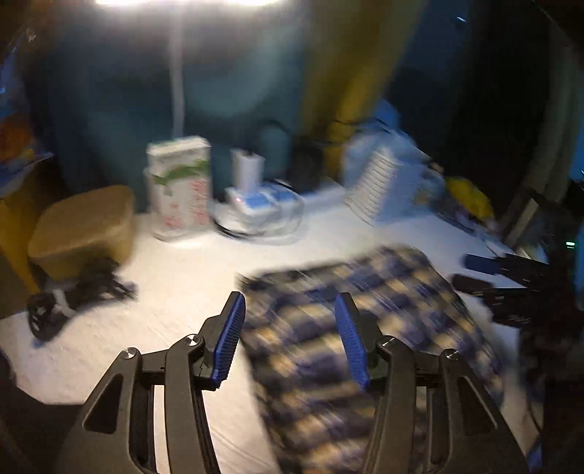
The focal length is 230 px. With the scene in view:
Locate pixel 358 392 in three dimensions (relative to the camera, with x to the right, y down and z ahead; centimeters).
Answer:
(5.5, 12.2, 14.4)

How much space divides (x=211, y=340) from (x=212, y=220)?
0.23m

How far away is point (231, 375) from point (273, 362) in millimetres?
38

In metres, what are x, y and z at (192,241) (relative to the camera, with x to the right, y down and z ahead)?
(-0.124, 0.000, 0.269)

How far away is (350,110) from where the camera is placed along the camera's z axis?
0.29 metres

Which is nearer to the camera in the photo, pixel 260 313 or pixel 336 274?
pixel 260 313

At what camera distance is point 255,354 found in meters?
0.17

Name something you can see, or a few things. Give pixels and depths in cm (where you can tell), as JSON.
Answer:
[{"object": "tan lidded box", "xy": [81, 226]}, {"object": "white textured tabletop", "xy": [175, 276], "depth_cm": 22.5}, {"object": "coiled cable", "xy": [73, 294]}, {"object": "milk carton", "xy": [181, 190], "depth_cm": 23.4}]

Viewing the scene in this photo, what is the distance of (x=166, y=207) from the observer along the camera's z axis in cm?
23.8

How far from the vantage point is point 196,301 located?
20.8 cm

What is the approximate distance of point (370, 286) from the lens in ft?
0.75

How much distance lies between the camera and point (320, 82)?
254 millimetres

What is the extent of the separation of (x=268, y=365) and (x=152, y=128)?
29.4 centimetres

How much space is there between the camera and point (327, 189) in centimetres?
35.8

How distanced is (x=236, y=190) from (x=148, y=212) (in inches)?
5.65

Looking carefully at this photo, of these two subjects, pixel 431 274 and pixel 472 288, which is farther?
pixel 431 274

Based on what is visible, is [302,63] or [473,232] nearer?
[302,63]

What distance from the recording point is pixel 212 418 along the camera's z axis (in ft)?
0.42
